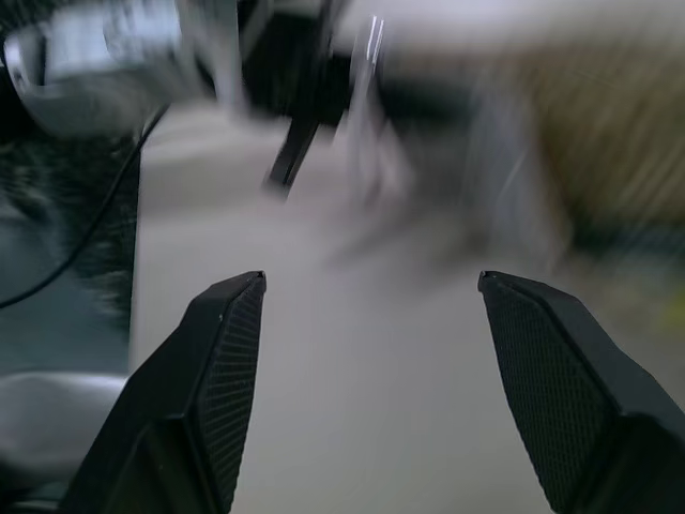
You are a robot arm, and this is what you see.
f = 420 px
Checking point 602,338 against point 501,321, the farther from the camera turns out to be point 501,321.
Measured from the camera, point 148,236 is 24.7cm away.
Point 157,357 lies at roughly 6.5cm from the camera.
